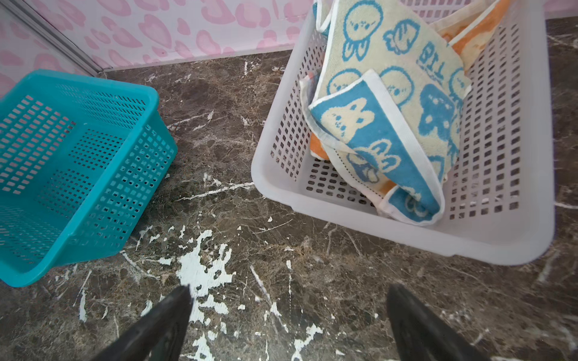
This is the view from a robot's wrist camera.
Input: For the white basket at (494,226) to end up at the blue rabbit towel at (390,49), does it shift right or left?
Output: left
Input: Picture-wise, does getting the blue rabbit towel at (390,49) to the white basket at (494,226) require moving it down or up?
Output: down
